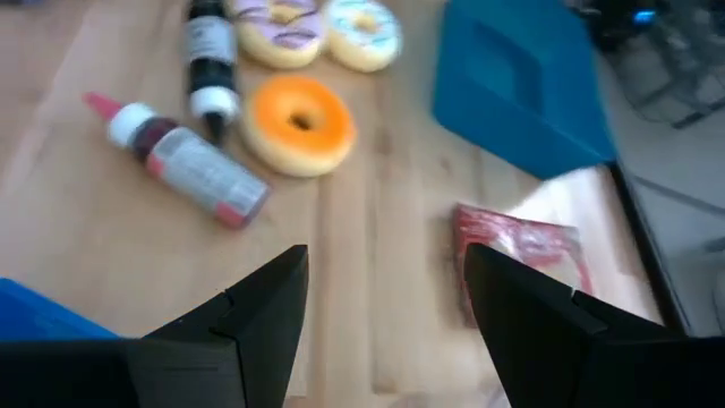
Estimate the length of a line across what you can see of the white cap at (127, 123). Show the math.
True span ≈ 2.8 cm
Edges: (112, 140), (145, 105)
Span in the image = √((145 - 112)² + (140 - 105)²) = 48 px
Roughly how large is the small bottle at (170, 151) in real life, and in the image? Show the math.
True span ≈ 13.0 cm
Edges: (86, 94), (258, 210)
Span in the image = √((258 - 86)² + (210 - 94)²) = 207 px
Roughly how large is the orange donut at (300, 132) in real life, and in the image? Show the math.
True span ≈ 7.8 cm
Edges: (259, 88), (337, 165)
Span in the image = √((337 - 259)² + (165 - 88)²) = 110 px
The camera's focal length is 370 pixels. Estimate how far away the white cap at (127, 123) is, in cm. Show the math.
Distance = focal length × true span / span in the image = 370 × 2.8 / 48 = 21.6 cm
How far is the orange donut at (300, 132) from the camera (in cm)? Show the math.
Distance = focal length × true span / span in the image = 370 × 7.8 / 110 = 26.2 cm
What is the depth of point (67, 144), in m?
0.216
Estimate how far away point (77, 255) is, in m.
0.196
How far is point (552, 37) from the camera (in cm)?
50.6
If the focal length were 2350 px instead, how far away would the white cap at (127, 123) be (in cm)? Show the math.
Distance = focal length × true span / span in the image = 2350 × 2.8 / 48 = 137.1 cm
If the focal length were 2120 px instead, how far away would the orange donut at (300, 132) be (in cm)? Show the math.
Distance = focal length × true span / span in the image = 2120 × 7.8 / 110 = 150.3 cm
